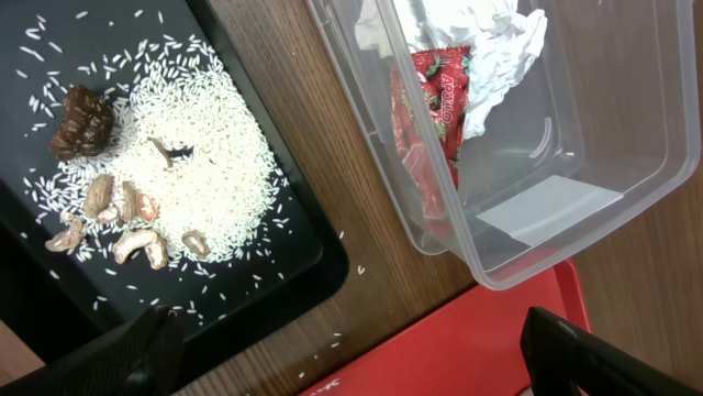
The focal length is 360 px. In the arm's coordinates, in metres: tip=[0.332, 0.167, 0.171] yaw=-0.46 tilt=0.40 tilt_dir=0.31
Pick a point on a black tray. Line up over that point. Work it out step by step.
Black tray: at (309, 256)
Spot straight below the gripper: (281, 202)
Offset right in the picture: about 0.020 m
Offset up in the picture: about -0.045 m
Picture right, in the arm's axes = (cos(yaw), sin(yaw)) = (cos(-0.46), sin(-0.46)) = (0.896, -0.444)
Picture up, in the arm's axes = (-sin(yaw), cos(yaw)) = (0.444, 0.896)
Move = offset right * picture right + offset up * picture up = 0.020 * (0.896, -0.444) + (-0.045) * (0.444, 0.896) = (-0.002, -0.049) m
Target = tip + move = (0.332, 0.167) + (-0.002, -0.049) = (0.330, 0.118) m
Length of the move = sqrt((-0.002)^2 + (-0.049)^2) = 0.049 m
Lined up before the move (within 0.02 m)? 0.049 >= 0.02, so no
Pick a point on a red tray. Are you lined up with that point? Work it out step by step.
Red tray: at (455, 355)
Spot straight below the gripper: (281, 202)
Offset right in the picture: about 0.162 m
Offset up in the picture: about -0.161 m
Picture right, in the arm's axes = (cos(yaw), sin(yaw)) = (cos(-0.46), sin(-0.46)) = (0.896, -0.444)
Picture up, in the arm's axes = (-sin(yaw), cos(yaw)) = (0.444, 0.896)
Move = offset right * picture right + offset up * picture up = 0.162 * (0.896, -0.444) + (-0.161) * (0.444, 0.896) = (0.074, -0.216) m
Target = tip + move = (0.332, 0.167) + (0.074, -0.216) = (0.406, -0.049) m
Length of the move = sqrt(0.074^2 + (-0.216)^2) = 0.228 m
Lined up (within 0.02 m)? 0.228 >= 0.02, so no
